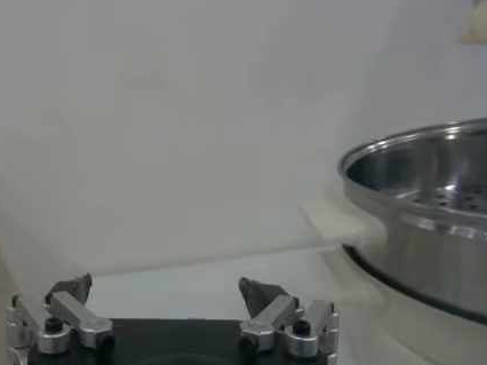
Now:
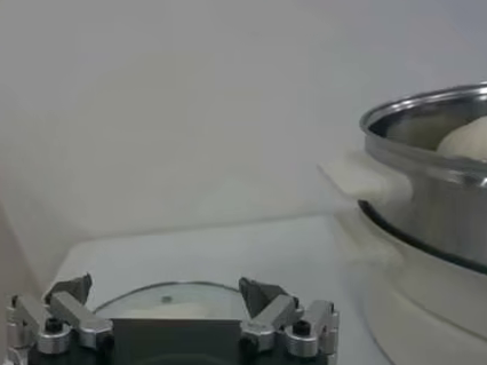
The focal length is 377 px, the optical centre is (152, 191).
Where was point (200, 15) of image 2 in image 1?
[187, 60]
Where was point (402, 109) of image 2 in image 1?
[378, 149]
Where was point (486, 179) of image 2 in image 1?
[454, 227]
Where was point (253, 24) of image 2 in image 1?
[237, 68]
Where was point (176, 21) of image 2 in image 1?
[164, 66]
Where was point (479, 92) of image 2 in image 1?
[448, 131]
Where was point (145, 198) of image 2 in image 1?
[140, 235]
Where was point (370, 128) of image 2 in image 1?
[347, 172]
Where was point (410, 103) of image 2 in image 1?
[385, 143]
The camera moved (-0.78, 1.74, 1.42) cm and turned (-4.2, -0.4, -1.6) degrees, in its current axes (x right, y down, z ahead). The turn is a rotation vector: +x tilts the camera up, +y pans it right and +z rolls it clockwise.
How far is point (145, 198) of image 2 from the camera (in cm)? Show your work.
Match in image 1: (140, 235)
Lens distortion: small
Corrected for the turn = (140, 235) rotated by (4.2, 0.4, 1.6) degrees = (142, 207)
Parallax in y = 207 - 198 = 9 px, too small to triangulate
Depth by eye: about 68.4 cm
